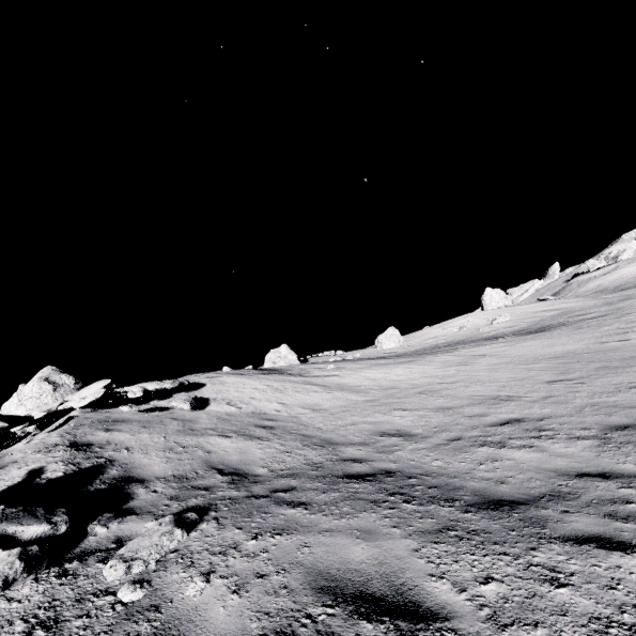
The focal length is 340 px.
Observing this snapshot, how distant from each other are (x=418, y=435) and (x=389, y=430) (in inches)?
33.3

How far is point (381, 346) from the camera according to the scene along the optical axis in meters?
41.0

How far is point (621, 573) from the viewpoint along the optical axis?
3.00 m

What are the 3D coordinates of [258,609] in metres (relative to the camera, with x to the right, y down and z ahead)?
(-0.53, 2.60, 2.95)

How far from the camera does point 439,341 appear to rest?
36.0 metres

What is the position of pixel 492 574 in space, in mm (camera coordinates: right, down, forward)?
(1623, 2407, 3118)

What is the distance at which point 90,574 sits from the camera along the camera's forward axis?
3585 millimetres

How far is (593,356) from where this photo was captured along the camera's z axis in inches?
551

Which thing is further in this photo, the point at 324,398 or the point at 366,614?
the point at 324,398

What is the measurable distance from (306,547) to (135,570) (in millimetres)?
1826

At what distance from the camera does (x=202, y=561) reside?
3637 mm

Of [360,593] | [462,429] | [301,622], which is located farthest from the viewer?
[462,429]

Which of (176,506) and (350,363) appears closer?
(176,506)

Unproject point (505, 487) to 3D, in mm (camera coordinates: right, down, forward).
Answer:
(2818, 2587, 5082)

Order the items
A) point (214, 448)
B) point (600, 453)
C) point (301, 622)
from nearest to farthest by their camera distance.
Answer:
point (301, 622), point (600, 453), point (214, 448)

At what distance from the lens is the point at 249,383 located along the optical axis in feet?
50.3

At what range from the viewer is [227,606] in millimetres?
3008

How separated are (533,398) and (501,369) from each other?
503 cm

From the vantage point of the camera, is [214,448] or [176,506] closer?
[176,506]

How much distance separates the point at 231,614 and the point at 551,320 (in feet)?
117

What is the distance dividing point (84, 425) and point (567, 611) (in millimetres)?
10291

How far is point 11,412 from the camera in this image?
1484 centimetres

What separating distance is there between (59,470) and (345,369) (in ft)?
49.3
